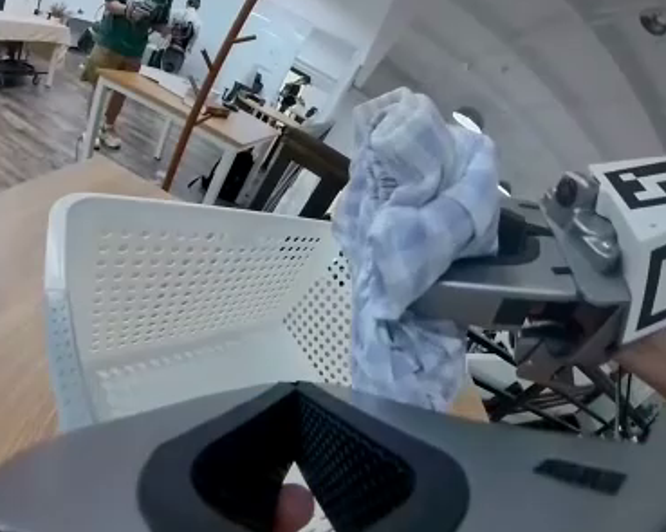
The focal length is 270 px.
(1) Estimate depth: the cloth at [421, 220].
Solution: 12.1 cm
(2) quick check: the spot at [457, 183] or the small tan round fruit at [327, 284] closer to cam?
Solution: small tan round fruit not visible
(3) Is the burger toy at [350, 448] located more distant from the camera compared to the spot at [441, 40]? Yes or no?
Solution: no burger toy visible
